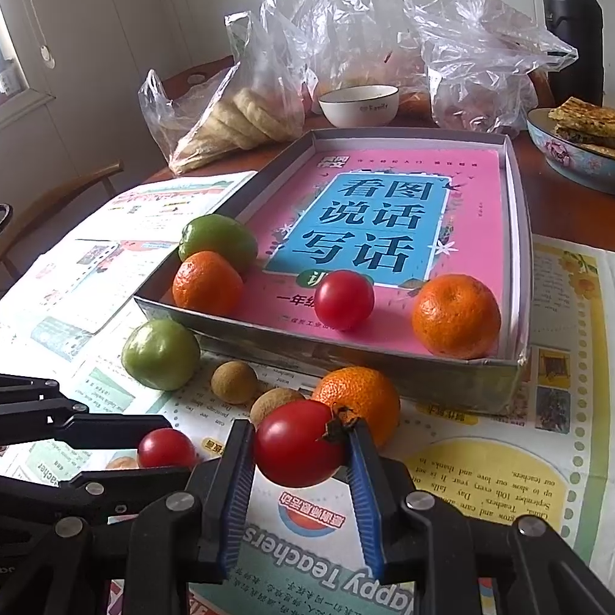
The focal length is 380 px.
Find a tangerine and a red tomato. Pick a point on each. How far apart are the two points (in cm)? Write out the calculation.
Tangerine: pixel (457, 320), depth ≈ 15.2 cm
Red tomato: pixel (294, 453), depth ≈ 10.6 cm
Offset in the image plane ≈ 8.0 cm
Depth offset = 15.2 - 10.6 = 4.6 cm
Straight-line distance = sqrt(offset in the image plane^2 + depth offset^2) = sqrt(8.0^2 + 4.6^2) = 9.2 cm
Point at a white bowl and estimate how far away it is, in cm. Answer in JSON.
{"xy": [361, 105], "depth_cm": 41.4}
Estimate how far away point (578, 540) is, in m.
0.108
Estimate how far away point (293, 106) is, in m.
0.471
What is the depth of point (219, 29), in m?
1.018
